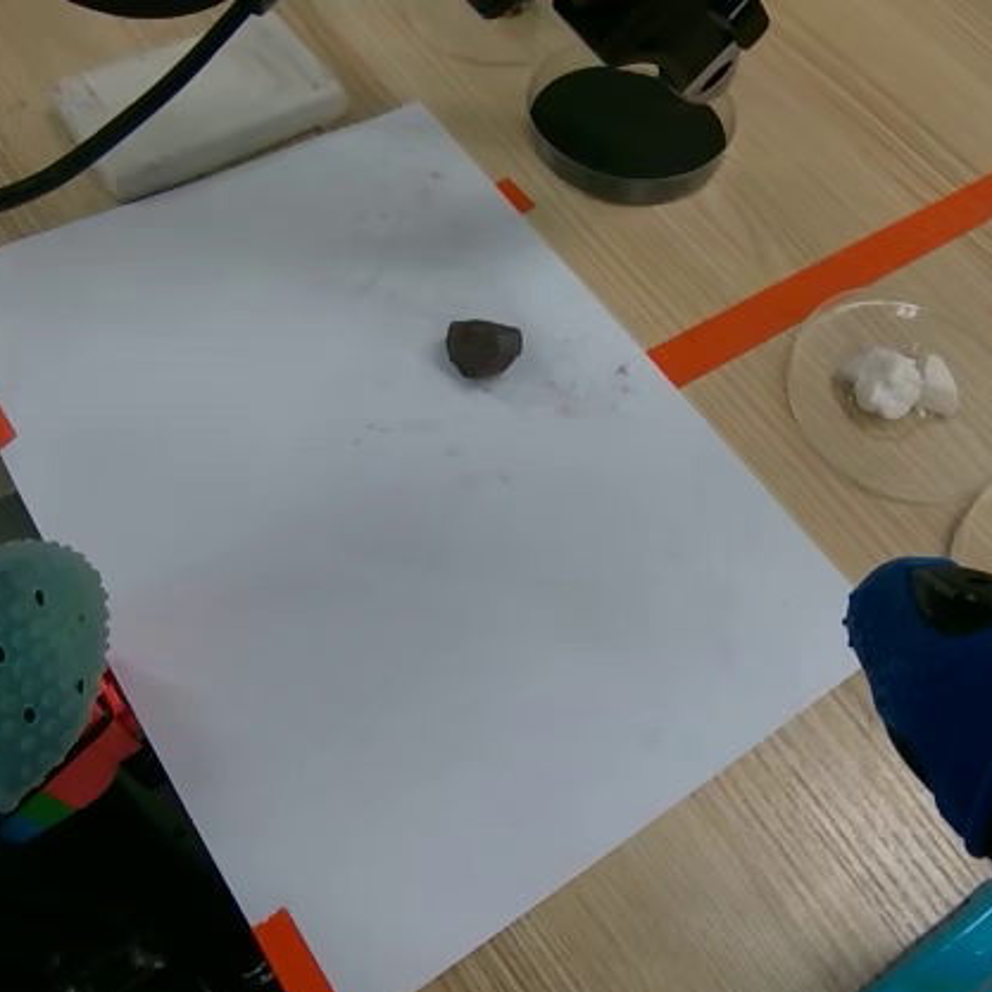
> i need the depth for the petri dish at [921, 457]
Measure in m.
0.341 m, roughly.
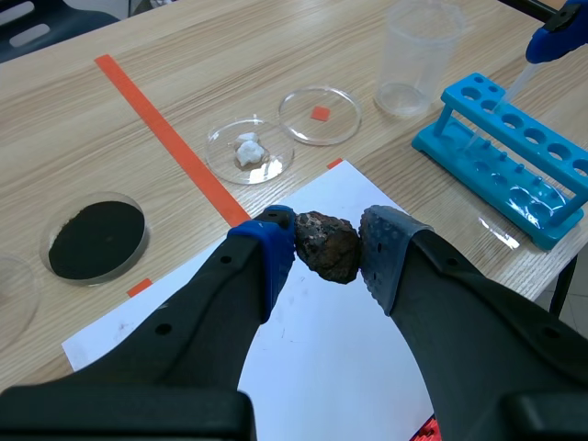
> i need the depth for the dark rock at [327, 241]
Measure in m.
0.139 m, roughly.
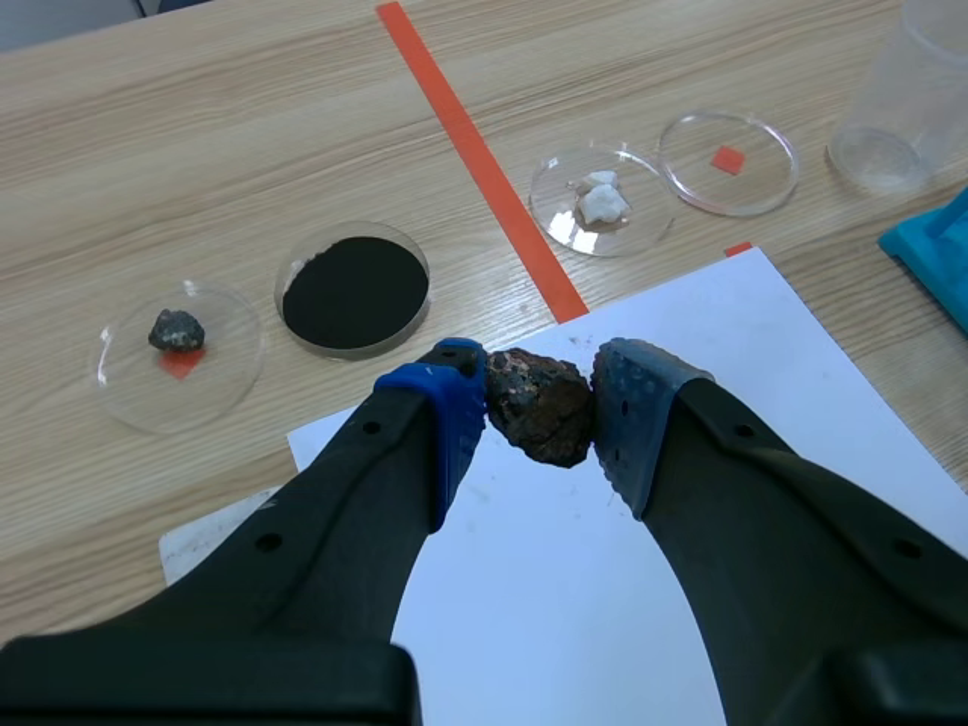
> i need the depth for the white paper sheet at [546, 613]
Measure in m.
0.271 m, roughly.
